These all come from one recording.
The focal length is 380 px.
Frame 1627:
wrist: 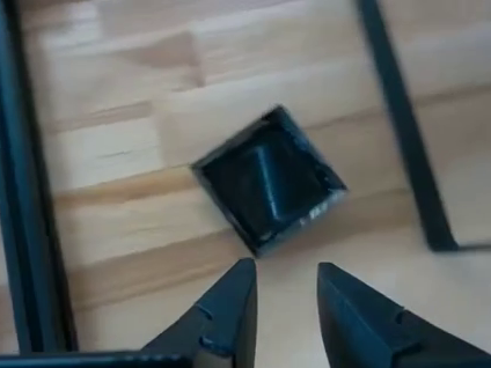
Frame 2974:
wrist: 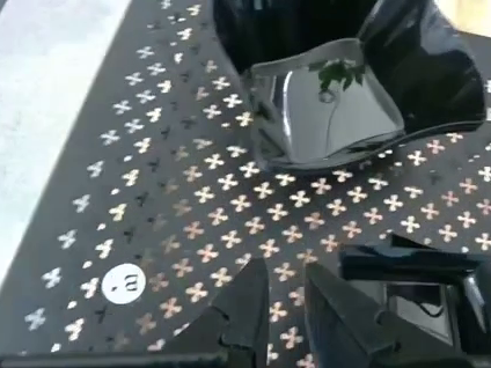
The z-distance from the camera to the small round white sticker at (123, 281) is 15 centimeters.
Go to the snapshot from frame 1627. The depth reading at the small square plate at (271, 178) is 21 centimeters.
